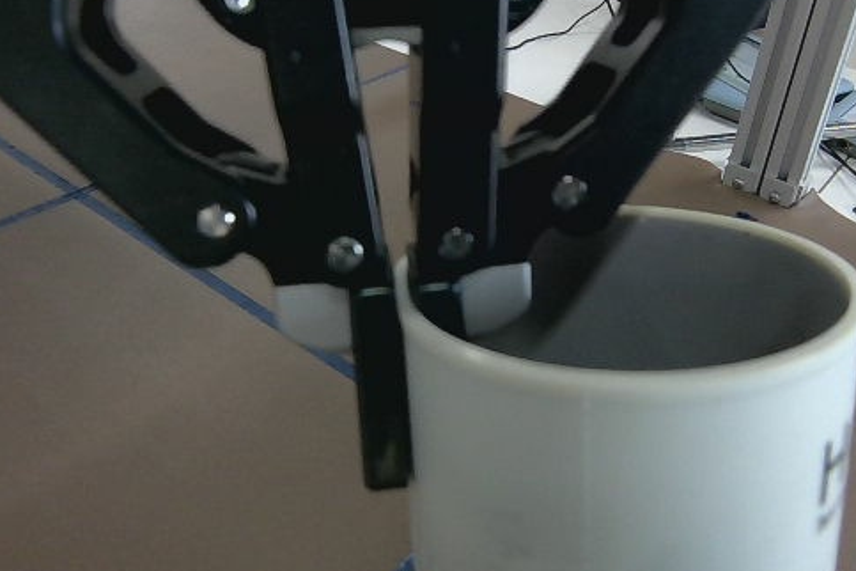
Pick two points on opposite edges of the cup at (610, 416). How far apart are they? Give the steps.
True size ≈ 6.4 cm
Opposite edges: (412, 416), (851, 416)
Size in the image = 851 − 412 = 439 px
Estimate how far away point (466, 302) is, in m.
0.129
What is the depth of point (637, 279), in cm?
15.8
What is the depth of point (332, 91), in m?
0.114
